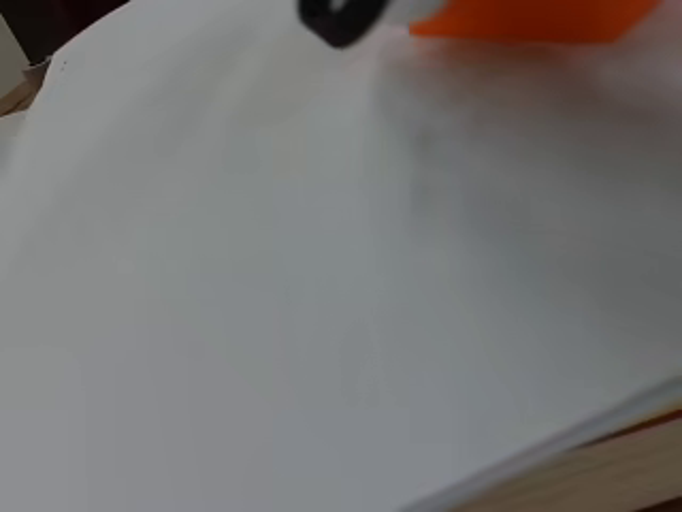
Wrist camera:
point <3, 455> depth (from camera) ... 23 cm
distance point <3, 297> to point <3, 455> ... 10 cm
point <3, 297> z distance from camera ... 31 cm
